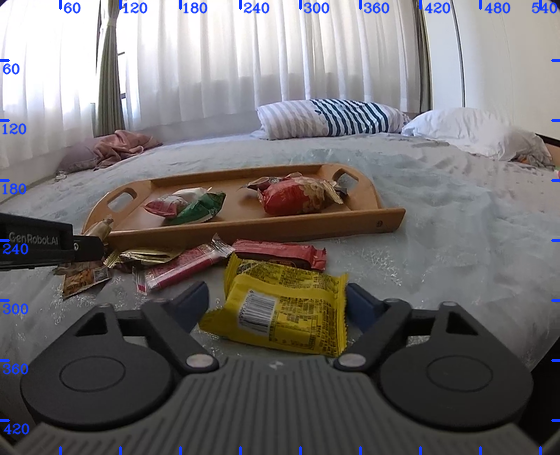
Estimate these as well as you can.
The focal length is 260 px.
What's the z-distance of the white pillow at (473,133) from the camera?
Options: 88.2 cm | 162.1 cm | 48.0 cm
88.2 cm
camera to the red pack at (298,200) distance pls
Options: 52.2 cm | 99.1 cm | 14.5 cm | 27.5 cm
27.5 cm
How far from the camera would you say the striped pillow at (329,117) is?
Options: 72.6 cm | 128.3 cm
128.3 cm
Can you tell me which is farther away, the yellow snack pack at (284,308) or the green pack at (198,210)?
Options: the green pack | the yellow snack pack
the green pack
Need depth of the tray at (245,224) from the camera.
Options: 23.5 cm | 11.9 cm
23.5 cm
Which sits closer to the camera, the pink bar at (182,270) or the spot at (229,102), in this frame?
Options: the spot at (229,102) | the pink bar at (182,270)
the pink bar at (182,270)
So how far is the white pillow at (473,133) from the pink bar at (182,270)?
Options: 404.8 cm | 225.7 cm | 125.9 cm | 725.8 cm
125.9 cm
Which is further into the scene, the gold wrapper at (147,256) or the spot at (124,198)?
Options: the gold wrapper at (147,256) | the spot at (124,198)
the spot at (124,198)
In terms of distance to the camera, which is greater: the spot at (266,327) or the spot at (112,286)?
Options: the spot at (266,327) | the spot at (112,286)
the spot at (112,286)
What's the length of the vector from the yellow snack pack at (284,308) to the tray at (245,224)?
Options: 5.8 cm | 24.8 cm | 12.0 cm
12.0 cm
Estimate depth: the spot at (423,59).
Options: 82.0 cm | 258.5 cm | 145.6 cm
145.6 cm
